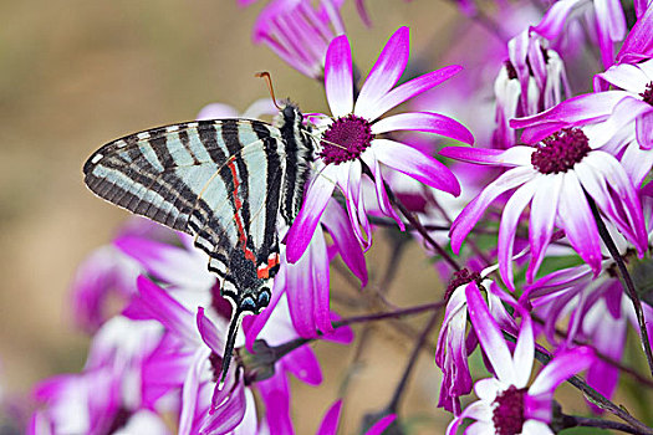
The magenta petal near (575, 109) is how far from the camera (centimeters)? About 22.3cm from the camera.
For my depth test, please say which of the dark flower stem near (360, 320) and the flower petal near (511, 228) is the farther object. the dark flower stem
How much length does the magenta petal near (575, 109) have (centimeters)? Around 2.2cm, longest side.
Please tell me how long the pink flower near (367, 142) is. Use centimeters. Maybe 5.4cm.
Need depth of the pink flower near (367, 142) from the camera. Use centimeters. I'd say 25.3cm.
